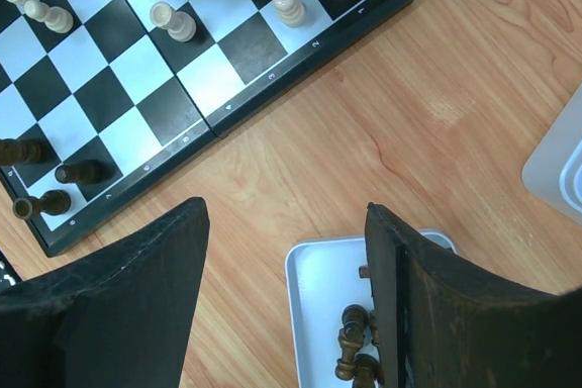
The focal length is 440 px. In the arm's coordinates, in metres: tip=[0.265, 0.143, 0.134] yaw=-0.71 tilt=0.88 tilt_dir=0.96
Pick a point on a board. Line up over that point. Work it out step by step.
Board: pixel (122, 95)
Where the gripper would land: (318, 187)
Error right in the image ≈ -0.121 m
Error up in the image ≈ 0.058 m
Image right, in the arm's axes = (cos(yaw), sin(yaw)) = (cos(-0.71), sin(-0.71)) = (0.758, -0.652)
Image up, in the arm's axes = (-sin(yaw), cos(yaw)) = (0.652, 0.758)
Move = error right · image right + error up · image up = -0.121 · (0.758, -0.652) + 0.058 · (0.652, 0.758) = (-0.054, 0.123) m
Goal = tip + move = (0.265, 0.143) + (-0.054, 0.123) = (0.211, 0.266) m
Distance to move = √((-0.054)² + 0.123²) = 0.134 m
Lined up already (within 0.02 m)? 0.134 ≥ 0.02, so no
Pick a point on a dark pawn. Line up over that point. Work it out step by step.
Dark pawn: pixel (52, 205)
Where the gripper would land: (318, 187)
Error right in the image ≈ -0.164 m
Error up in the image ≈ -0.010 m
Image right, in the arm's axes = (cos(yaw), sin(yaw)) = (cos(-0.71), sin(-0.71)) = (0.758, -0.652)
Image up, in the arm's axes = (-sin(yaw), cos(yaw)) = (0.652, 0.758)
Move = error right · image right + error up · image up = -0.164 · (0.758, -0.652) + (-0.010) · (0.652, 0.758) = (-0.131, 0.099) m
Goal = tip + move = (0.265, 0.143) + (-0.131, 0.099) = (0.134, 0.242) m
Distance to move = √((-0.131)² + 0.099²) = 0.164 m
Lined up already (within 0.02 m)? 0.164 ≥ 0.02, so no
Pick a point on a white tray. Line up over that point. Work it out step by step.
White tray: pixel (328, 287)
Where the gripper would land: (318, 187)
Error right in the image ≈ 0.006 m
Error up in the image ≈ -0.062 m
Image right, in the arm's axes = (cos(yaw), sin(yaw)) = (cos(-0.71), sin(-0.71)) = (0.758, -0.652)
Image up, in the arm's axes = (-sin(yaw), cos(yaw)) = (0.652, 0.758)
Move = error right · image right + error up · image up = 0.006 · (0.758, -0.652) + (-0.062) · (0.652, 0.758) = (-0.036, -0.051) m
Goal = tip + move = (0.265, 0.143) + (-0.036, -0.051) = (0.229, 0.092) m
Distance to move = √((-0.036)² + (-0.051)²) = 0.062 m
Lined up already (within 0.02 m)? 0.062 ≥ 0.02, so no
